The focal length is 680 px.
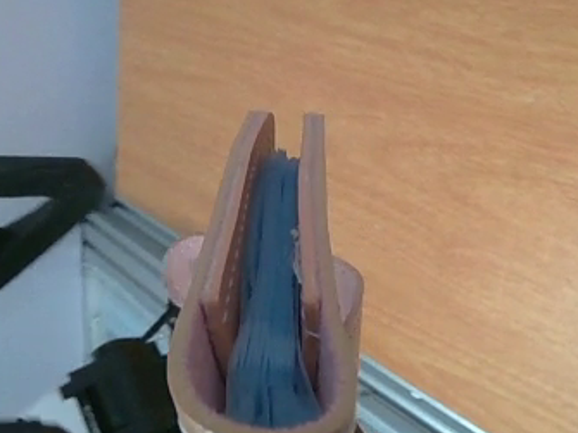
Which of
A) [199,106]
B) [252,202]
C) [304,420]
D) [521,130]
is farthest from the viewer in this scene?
[199,106]

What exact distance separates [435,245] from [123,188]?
0.408m

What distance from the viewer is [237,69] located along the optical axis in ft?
1.766

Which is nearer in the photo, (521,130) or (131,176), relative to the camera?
(521,130)

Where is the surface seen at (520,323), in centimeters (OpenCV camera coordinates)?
(13.0, 6.0, 38.4)

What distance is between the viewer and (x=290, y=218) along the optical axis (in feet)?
0.288

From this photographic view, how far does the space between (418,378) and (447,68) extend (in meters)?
0.201

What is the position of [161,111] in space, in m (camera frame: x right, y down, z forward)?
(-0.121, -0.099, 0.637)

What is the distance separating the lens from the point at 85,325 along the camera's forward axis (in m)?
0.851

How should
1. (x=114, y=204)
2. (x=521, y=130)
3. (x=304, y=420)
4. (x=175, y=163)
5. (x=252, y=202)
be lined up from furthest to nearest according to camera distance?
(x=114, y=204), (x=175, y=163), (x=521, y=130), (x=252, y=202), (x=304, y=420)

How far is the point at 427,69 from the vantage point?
1.320 ft

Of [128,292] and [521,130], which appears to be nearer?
[521,130]

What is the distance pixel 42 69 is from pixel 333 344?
717 mm

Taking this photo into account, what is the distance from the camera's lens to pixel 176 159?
2.068 feet

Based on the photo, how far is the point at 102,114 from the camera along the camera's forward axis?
2.529 feet

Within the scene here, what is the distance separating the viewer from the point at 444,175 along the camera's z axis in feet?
1.331

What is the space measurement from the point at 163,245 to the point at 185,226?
0.050 meters

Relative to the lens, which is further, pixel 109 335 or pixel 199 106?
pixel 109 335

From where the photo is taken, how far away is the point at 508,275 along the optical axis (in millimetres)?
385

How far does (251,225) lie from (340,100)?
15.08 inches

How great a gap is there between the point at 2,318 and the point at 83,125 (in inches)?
9.64

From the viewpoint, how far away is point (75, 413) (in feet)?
1.659

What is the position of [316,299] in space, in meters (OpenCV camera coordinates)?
(0.003, 0.008, 0.068)
